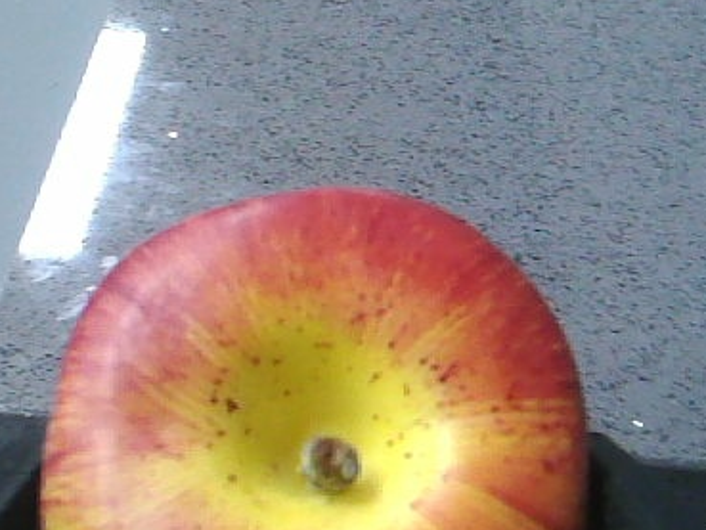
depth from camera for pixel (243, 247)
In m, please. About 0.107 metres from the camera.
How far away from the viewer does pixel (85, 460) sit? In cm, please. Approximately 9.7 centimetres.
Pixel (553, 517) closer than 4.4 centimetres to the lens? No.
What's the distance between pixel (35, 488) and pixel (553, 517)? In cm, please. ~5.6 centimetres
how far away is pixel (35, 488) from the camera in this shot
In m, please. Around 0.099 metres.
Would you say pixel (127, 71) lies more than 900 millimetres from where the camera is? No.
